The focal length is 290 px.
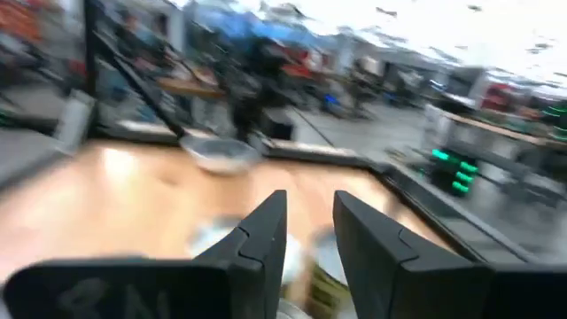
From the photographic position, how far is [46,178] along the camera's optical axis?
1.633 ft

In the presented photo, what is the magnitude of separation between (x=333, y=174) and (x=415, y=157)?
11.398 ft

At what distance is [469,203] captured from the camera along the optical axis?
3.179m

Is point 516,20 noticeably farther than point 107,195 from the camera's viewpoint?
Yes

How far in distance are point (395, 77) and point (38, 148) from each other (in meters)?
4.741

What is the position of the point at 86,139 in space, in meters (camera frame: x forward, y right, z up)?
(0.673, -0.461, 0.044)

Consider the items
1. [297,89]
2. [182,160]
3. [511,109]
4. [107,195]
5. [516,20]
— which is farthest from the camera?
[516,20]

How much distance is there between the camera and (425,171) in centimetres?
356.4

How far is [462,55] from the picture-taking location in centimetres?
399.2

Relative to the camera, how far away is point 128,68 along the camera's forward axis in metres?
0.660

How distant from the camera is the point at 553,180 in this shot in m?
2.890

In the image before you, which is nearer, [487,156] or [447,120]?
[487,156]

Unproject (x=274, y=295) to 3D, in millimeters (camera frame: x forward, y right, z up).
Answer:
(80, -2, -38)

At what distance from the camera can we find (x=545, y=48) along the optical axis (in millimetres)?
3698

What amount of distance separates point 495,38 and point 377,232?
497.0 centimetres

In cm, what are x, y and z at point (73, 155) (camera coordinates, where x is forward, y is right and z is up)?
(60.3, -44.2, 0.5)

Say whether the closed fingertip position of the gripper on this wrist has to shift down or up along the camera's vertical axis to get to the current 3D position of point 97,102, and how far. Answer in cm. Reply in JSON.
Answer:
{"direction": "up", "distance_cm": 14.9}

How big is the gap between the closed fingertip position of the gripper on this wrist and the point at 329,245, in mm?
95

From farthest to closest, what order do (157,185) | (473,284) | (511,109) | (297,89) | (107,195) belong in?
(511,109)
(297,89)
(157,185)
(107,195)
(473,284)

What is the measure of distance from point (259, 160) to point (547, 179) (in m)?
3.496

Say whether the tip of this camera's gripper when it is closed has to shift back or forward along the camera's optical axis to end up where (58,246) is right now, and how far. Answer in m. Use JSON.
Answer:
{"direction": "forward", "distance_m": 0.238}

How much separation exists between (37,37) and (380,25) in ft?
14.837

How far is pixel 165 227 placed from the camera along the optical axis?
1.384 feet

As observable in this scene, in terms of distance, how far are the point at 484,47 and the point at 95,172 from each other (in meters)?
4.823

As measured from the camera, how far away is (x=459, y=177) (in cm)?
329.8

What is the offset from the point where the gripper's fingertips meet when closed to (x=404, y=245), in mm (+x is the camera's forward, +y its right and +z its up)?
(-43, 18, -2)

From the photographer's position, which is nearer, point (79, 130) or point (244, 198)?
point (244, 198)
